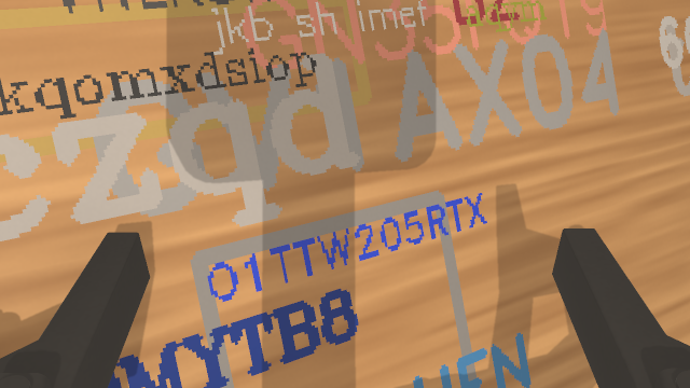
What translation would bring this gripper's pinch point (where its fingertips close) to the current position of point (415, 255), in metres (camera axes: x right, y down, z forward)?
(0.015, 0.004, 0.034)

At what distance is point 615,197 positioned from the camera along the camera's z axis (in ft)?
0.556

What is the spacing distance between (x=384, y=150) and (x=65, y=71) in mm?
64

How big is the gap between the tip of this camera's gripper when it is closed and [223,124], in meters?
0.036

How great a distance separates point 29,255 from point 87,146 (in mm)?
20

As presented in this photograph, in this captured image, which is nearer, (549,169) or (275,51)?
(275,51)

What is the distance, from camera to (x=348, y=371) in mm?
129

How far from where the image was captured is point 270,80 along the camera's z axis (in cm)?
12.2

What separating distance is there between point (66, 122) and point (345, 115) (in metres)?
0.054

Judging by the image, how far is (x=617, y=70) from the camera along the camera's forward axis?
171 mm

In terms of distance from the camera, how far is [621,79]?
0.172 meters

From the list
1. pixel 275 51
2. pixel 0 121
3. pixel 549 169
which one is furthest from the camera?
pixel 549 169

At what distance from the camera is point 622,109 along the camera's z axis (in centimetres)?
17.2

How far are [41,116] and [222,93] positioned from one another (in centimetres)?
3.2

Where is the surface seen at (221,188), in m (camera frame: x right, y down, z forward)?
(-0.023, -0.001, 0.117)

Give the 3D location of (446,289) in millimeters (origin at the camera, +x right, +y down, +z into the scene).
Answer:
(23, 22, 141)

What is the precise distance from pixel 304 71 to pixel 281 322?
5.1 centimetres

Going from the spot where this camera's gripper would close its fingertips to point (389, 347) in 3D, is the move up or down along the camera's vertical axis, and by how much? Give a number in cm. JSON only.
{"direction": "down", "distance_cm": 2.3}

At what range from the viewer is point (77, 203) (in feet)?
0.343

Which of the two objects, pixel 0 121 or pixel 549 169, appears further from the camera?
pixel 549 169

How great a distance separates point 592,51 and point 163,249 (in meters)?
0.124

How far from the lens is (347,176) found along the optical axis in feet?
0.425

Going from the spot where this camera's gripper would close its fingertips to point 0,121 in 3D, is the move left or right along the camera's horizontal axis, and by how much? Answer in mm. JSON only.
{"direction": "left", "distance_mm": 57}

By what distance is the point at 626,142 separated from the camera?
6.79 inches

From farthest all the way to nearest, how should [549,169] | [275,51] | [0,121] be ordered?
[549,169], [275,51], [0,121]

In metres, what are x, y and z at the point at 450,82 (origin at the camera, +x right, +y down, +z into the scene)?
(0.024, -0.026, 0.143)
